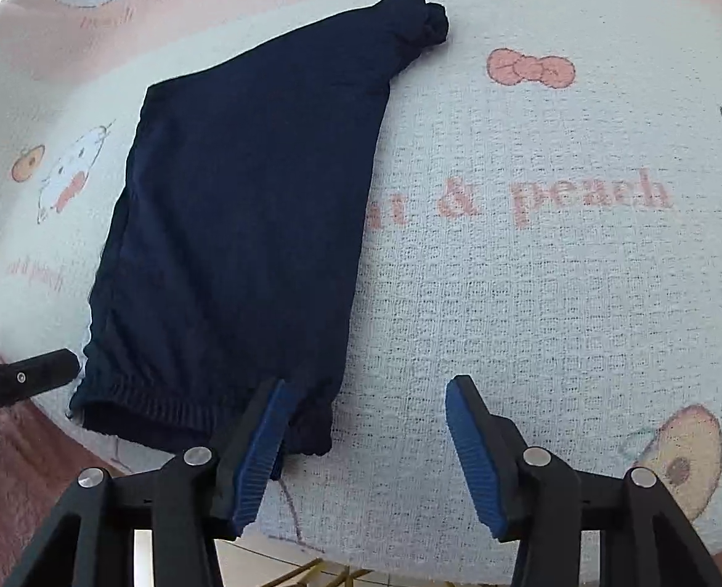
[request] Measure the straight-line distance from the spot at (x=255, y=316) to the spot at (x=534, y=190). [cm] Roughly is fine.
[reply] 13
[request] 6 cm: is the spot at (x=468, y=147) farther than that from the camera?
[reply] yes
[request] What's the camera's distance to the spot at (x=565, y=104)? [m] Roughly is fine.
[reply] 0.14
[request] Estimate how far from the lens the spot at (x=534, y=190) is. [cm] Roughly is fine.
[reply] 14
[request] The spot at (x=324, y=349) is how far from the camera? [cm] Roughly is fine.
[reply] 15
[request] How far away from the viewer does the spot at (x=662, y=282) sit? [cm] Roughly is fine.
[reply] 11
